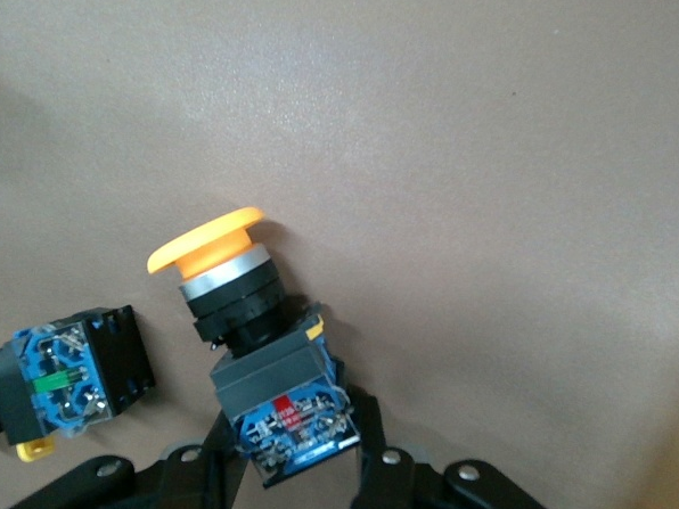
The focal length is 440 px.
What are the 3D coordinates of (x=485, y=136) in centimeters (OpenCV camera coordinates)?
(4.9, -4.0, 14.8)

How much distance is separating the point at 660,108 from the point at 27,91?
219mm

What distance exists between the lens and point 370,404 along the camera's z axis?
0.148 meters

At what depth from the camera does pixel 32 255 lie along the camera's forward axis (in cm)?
16.5

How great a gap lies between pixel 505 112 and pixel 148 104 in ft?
0.405

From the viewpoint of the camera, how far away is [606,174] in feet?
0.479

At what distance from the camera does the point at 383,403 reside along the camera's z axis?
0.158 m

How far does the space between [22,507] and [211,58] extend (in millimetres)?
140

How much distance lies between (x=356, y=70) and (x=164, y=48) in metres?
0.068

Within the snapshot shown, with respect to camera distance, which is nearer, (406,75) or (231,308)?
(231,308)

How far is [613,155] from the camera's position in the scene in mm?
145

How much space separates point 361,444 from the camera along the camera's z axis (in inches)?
4.91

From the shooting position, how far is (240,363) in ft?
0.415

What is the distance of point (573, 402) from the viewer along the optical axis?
0.501 ft

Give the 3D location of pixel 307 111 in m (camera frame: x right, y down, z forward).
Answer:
(-0.011, -0.049, 0.152)

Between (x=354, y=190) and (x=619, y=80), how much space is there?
0.092 metres

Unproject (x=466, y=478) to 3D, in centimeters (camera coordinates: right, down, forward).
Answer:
(3.1, 5.4, 10.5)

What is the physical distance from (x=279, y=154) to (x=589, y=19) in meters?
0.110

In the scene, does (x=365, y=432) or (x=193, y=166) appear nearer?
(x=365, y=432)

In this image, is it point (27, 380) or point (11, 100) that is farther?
point (11, 100)

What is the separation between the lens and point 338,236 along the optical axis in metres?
0.155
